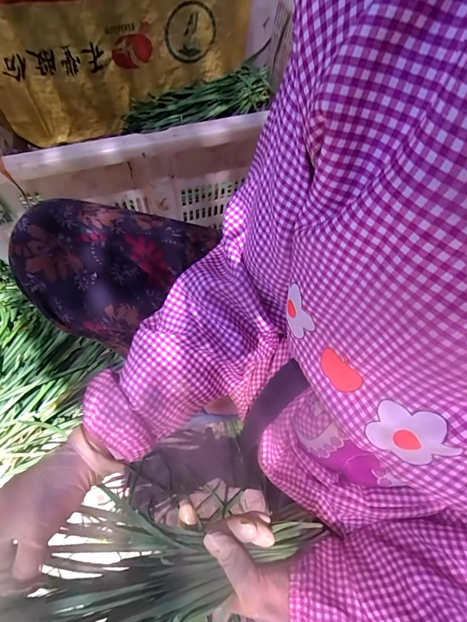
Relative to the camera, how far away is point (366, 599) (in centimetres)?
28.2

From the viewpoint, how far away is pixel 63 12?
57.3 centimetres

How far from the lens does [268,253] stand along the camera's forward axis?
27.5 cm

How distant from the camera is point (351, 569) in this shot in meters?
0.301

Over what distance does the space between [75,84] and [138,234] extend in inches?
23.37

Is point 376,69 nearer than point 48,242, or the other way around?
point 376,69

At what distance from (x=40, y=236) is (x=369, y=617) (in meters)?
0.426

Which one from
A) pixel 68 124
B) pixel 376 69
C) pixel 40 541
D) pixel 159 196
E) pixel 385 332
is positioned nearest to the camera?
pixel 376 69

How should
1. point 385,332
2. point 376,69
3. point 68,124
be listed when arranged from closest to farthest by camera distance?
1. point 376,69
2. point 385,332
3. point 68,124

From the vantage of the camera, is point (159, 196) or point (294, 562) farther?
point (159, 196)

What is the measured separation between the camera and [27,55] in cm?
59.8

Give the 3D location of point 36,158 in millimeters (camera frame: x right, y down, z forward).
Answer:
(-233, -179, 374)

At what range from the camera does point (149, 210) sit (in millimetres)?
528

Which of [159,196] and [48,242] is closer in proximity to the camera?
[48,242]

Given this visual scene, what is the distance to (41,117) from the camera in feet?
2.330

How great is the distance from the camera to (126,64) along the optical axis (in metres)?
0.709

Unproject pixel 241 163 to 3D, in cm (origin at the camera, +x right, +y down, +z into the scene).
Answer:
(0.8, -22.3, 50.9)

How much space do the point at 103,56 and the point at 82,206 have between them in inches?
22.23

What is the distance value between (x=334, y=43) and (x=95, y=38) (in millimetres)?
725

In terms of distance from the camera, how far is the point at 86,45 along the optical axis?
643 millimetres

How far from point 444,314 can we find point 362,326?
52 millimetres

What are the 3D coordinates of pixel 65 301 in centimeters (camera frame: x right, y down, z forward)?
(-17.0, -1.0, 32.2)

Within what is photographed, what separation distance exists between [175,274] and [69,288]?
10.6 centimetres
